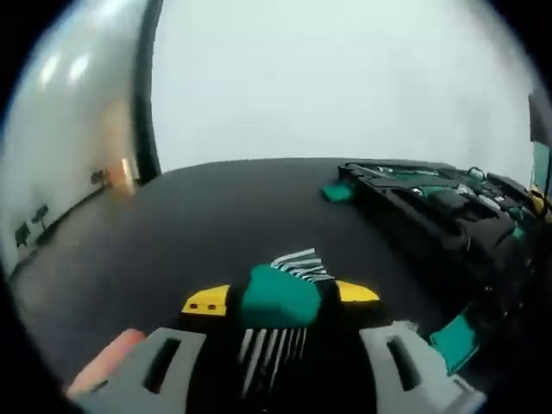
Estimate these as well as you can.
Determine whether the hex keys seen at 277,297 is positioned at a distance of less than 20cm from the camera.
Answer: Yes.
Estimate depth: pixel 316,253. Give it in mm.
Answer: 147
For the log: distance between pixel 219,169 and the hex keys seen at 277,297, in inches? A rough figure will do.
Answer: 15
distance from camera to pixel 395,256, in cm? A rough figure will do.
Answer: 13
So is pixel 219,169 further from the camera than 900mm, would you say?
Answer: No.
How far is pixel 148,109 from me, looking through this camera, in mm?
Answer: 401
